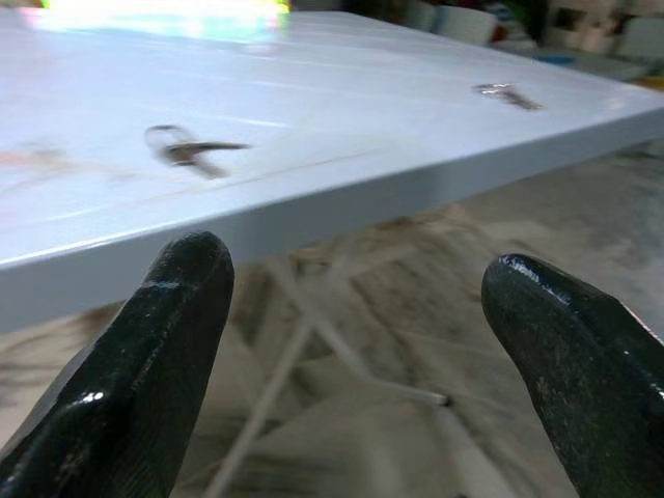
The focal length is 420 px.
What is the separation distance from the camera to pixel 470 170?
1.178ft

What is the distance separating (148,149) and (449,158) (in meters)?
0.235

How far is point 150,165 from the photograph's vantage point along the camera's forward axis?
0.981 ft

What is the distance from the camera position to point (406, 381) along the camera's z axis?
100.9 cm

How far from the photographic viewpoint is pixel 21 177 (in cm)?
27.5

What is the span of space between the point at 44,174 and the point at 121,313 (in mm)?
272

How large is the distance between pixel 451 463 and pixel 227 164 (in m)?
0.830

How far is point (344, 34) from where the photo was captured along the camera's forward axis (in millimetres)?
769

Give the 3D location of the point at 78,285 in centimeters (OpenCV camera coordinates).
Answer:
(-13.9, 2.2, 22.9)

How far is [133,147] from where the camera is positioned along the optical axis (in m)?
0.316

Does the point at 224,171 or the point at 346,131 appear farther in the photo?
the point at 346,131

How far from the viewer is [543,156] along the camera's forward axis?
1.335 ft

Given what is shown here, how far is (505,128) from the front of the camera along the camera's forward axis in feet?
1.367

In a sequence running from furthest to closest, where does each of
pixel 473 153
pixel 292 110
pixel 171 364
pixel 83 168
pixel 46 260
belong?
pixel 292 110 > pixel 473 153 > pixel 83 168 > pixel 46 260 > pixel 171 364

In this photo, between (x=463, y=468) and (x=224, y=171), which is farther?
(x=463, y=468)

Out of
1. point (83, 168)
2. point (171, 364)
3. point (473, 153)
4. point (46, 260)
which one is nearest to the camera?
point (171, 364)

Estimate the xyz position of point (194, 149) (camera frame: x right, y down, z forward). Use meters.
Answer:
(-0.106, -0.073, 0.321)

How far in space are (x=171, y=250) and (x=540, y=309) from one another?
7.5 cm

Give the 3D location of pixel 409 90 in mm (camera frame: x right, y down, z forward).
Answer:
(89, -185, 501)

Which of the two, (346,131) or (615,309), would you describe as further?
(346,131)

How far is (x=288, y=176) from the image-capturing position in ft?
0.998

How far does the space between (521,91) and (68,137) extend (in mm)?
499

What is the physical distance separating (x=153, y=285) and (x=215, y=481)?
2.755ft
